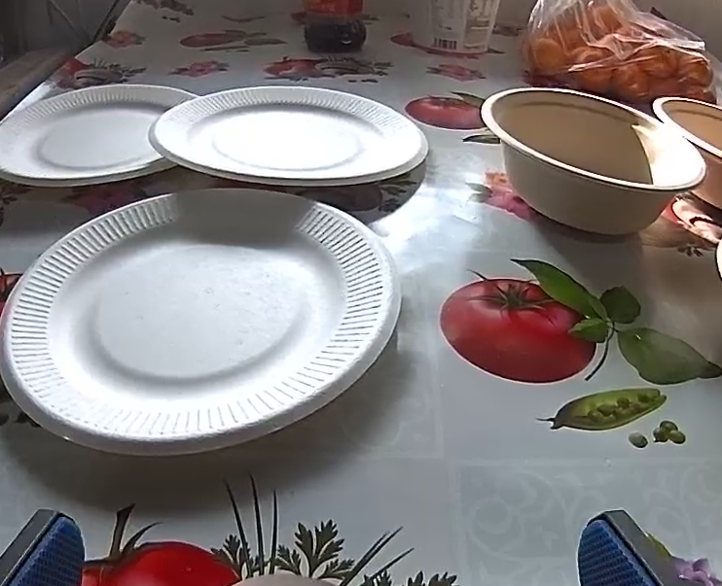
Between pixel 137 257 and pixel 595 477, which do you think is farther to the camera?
pixel 137 257

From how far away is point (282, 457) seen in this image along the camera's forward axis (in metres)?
0.196

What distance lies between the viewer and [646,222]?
0.977 ft

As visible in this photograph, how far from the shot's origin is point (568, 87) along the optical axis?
21.70 inches

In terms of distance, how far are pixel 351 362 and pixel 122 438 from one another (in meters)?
0.085

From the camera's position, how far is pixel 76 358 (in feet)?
0.740

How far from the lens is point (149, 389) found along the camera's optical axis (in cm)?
21.6

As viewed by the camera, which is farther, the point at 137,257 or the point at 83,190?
the point at 83,190

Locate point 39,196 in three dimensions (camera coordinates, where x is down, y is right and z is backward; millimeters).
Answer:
(-66, -205, -343)

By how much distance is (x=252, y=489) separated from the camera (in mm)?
184

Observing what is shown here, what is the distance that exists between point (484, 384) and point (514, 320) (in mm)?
44

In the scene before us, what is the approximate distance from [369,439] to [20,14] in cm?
79.8

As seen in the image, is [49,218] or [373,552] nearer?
[373,552]

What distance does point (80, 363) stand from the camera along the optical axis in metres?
0.224

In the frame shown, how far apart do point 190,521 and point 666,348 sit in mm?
212

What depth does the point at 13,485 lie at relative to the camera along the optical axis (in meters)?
0.178

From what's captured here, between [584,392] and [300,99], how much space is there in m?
0.315

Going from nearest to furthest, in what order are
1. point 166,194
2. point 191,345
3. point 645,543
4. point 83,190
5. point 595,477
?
point 645,543
point 595,477
point 191,345
point 166,194
point 83,190

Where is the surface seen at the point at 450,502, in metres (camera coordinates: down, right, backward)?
(0.067, 0.029, -0.183)

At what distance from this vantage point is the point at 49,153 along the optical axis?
37.5 cm

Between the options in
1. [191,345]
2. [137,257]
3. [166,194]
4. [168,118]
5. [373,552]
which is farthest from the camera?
[168,118]

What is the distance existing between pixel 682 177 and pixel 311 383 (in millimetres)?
243

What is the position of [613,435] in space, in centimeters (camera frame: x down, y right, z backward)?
(5.2, 9.5, -20.6)
